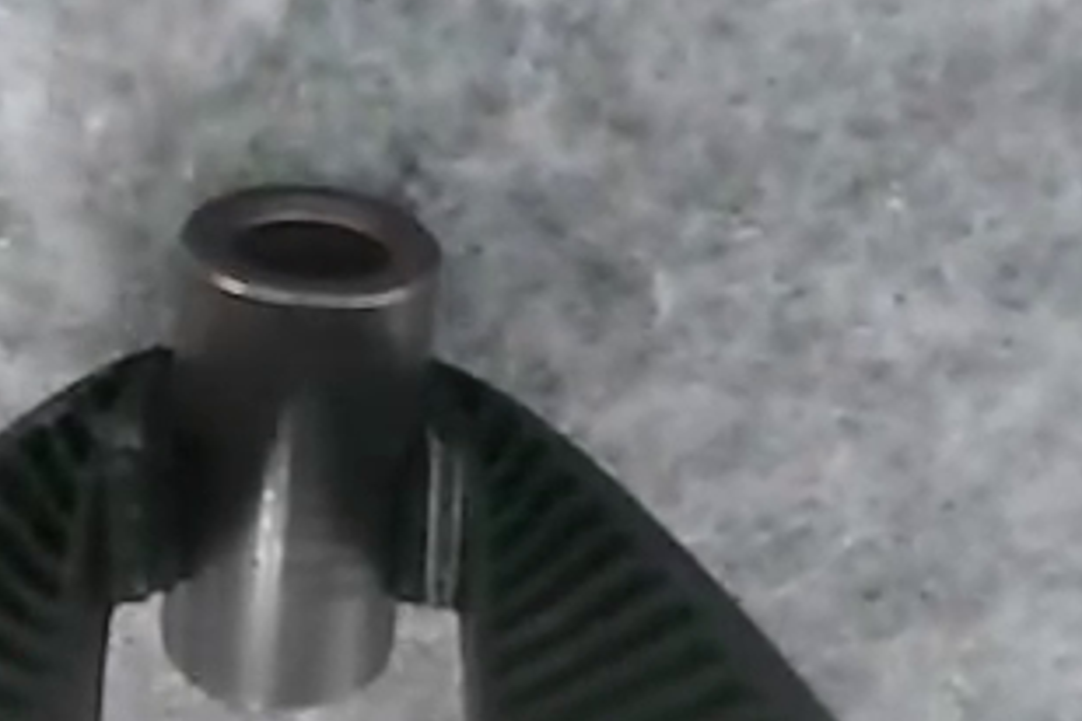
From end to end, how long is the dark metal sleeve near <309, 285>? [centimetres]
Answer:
3.9cm end to end.
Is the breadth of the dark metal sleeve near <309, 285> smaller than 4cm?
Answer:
Yes
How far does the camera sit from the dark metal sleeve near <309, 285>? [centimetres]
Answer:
About 10.5cm from the camera.
